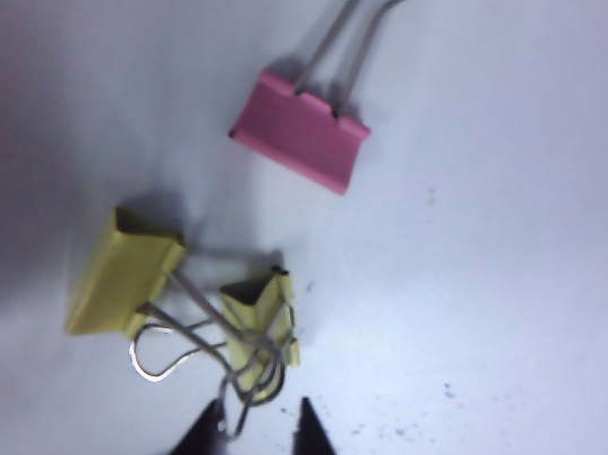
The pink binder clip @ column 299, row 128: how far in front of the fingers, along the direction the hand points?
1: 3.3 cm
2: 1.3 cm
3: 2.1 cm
1
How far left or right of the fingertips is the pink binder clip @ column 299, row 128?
0.5 cm to the right.
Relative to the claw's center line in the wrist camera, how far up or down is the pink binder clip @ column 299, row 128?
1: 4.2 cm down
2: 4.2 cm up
2
